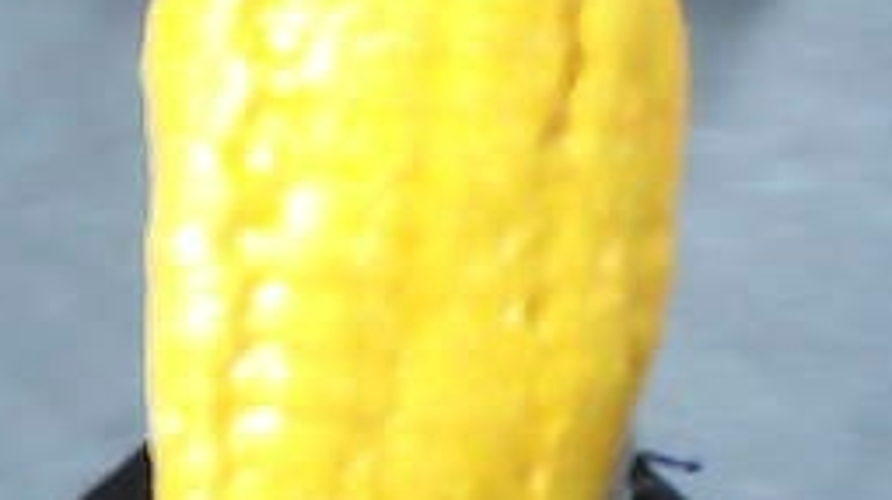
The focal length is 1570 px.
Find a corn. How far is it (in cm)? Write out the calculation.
Pixel: (411, 393)
Endpoints: (145, 377), (638, 394)
Span in pixels = sqrt((638 - 145)^2 + (394 - 377)^2) = 493 px
Physical span ≈ 3.3 cm
Distance from the camera = focal length * physical span / span in pixels = 1570 * 3.3 / 493 = 10.5 cm
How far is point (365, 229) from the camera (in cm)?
9.8
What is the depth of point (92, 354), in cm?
40.9
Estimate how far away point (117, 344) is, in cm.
40.8
